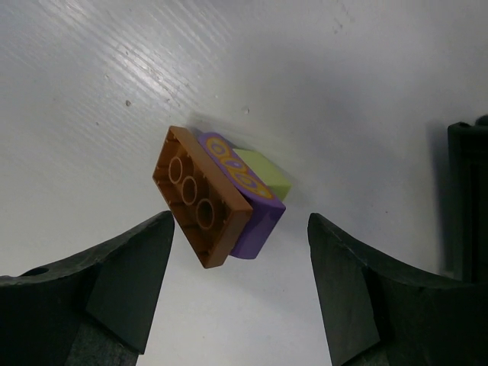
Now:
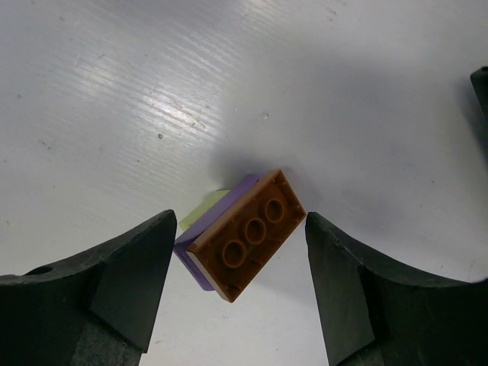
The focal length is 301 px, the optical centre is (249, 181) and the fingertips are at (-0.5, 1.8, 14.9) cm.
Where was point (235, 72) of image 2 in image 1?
[226, 57]
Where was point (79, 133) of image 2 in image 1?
[32, 75]
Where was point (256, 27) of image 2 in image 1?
[259, 17]
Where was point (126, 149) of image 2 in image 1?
[86, 108]
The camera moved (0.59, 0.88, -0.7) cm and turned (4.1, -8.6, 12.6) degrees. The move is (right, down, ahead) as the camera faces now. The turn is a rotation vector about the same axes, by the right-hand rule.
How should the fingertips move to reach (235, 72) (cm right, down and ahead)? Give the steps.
In image 1: (226, 57)
Lens distortion: small, but the parallax is too slight for a reliable depth
Depth ≈ 15.2 cm
Right of the camera = (x - centre x) * depth / focal length = (235 - 249) * 15.2 / 301 = -0.7 cm
Down from the camera = (y - centre y) * depth / focal length = (72 - 181) * 15.2 / 301 = -5.5 cm
Offset = (right, down, depth) - fingertips = (-0.7, -5.5, 15.2) - (-0.5, 1.8, 14.9) = (-0.2, -7.3, 0.3) cm
Would the fingertips close on that exact spot? no
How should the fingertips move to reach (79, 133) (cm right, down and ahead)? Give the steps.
In image 1: (32, 75)
Lens distortion: small
Without the rotation = (32, 75) rotated by (-4.1, 8.6, -12.6) degrees = (84, 146)
Disparity in y = 146 - 133 = 13 px
Pixels from centre = 146 - 181 = -35 px
Depth = (focal length * move down - pixels from centre * move ahead) / disparity = (301 * 0.88 - (-35) * (-0.7)) / 13 = (264.88 - 24.5) / 13 = 240.38 / 13 = 18.5 cm
Right of the camera ≈ -10.6 cm
Down from the camera ≈ -3.0 cm
Offset = (right, down, depth) - fingertips = (-10.6, -3.0, 18.5) - (-0.5, 1.8, 14.9) = (-10.1, -4.8, 3.6) cm
Would the fingertips close on that exact spot? no
